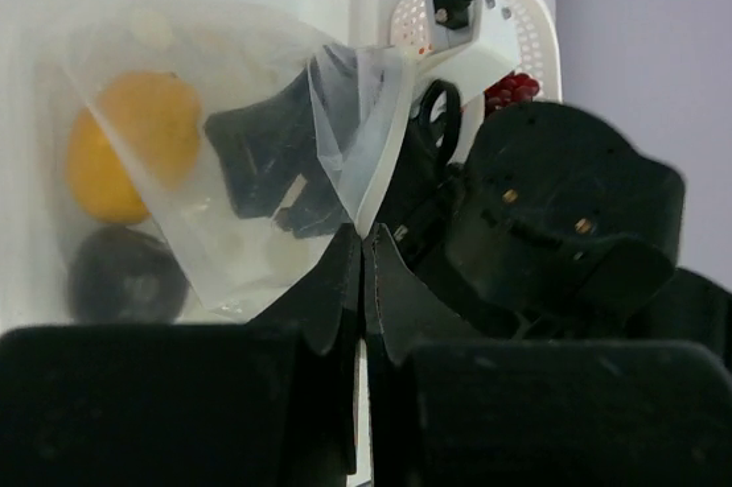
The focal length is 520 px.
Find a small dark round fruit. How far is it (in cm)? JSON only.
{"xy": [124, 279], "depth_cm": 31.6}
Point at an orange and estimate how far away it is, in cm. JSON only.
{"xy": [151, 107], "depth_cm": 31.9}
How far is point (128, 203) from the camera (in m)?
0.30
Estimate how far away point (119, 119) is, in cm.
30.4
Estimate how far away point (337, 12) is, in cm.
46.8
